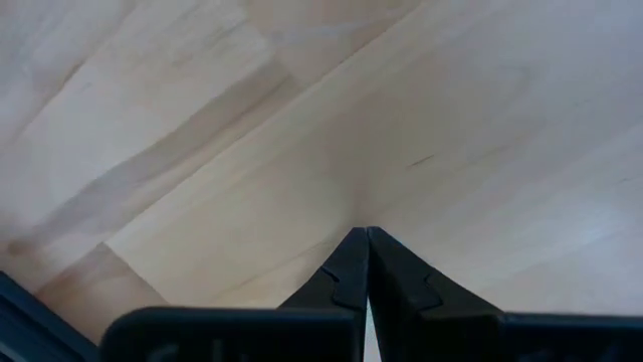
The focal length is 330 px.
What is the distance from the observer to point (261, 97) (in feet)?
0.317

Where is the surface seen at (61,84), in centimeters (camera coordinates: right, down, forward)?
(-8.2, -3.1, 10.0)

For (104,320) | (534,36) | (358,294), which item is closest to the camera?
(358,294)

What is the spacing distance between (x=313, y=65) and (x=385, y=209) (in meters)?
0.051

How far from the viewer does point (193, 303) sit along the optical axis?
0.135m

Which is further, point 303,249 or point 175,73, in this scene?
point 303,249

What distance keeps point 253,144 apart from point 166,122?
1.12 inches

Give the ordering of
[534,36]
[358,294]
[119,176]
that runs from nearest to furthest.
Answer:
[358,294]
[534,36]
[119,176]

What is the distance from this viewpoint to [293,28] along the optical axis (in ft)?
0.290

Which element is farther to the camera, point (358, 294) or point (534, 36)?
point (534, 36)

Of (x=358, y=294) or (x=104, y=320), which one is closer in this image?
(x=358, y=294)

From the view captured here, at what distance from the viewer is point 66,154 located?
11.0 centimetres

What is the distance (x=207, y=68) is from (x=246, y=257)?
0.221 ft

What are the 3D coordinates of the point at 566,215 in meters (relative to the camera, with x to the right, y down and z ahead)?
(0.078, 0.010, 0.104)

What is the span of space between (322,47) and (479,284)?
9.8 cm

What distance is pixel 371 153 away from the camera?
0.101 meters

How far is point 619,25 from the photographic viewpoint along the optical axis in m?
0.081

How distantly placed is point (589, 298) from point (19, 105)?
0.206m

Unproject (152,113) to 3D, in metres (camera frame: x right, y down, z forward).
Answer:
(-0.054, -0.022, 0.102)

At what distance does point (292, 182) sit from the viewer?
0.108 m

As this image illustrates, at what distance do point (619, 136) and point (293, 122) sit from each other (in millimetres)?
94

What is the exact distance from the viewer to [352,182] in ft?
0.347

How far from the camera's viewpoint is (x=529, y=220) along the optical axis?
0.106m
